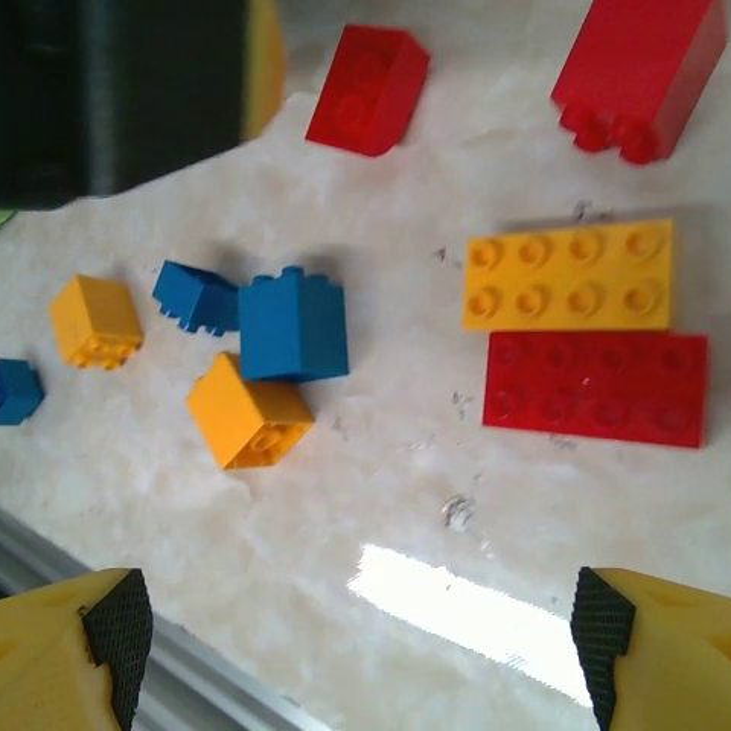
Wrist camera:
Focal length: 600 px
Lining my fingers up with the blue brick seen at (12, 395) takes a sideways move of twenty-one centimetres left.
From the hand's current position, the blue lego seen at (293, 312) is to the left.
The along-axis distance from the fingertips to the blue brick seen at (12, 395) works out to twenty-six centimetres.
